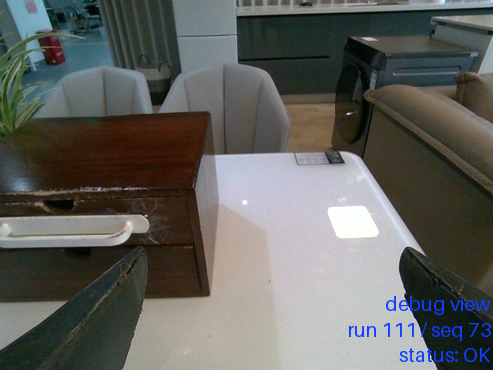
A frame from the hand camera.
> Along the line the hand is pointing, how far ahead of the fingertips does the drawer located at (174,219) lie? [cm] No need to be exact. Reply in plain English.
Ignoring sideways offset, the drawer located at (174,219) is ahead of the fingertips along the gripper's axis by 25 cm.
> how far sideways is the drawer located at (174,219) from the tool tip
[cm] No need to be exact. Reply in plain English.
To line the gripper up with the drawer located at (174,219), it needs to move 10 cm left.
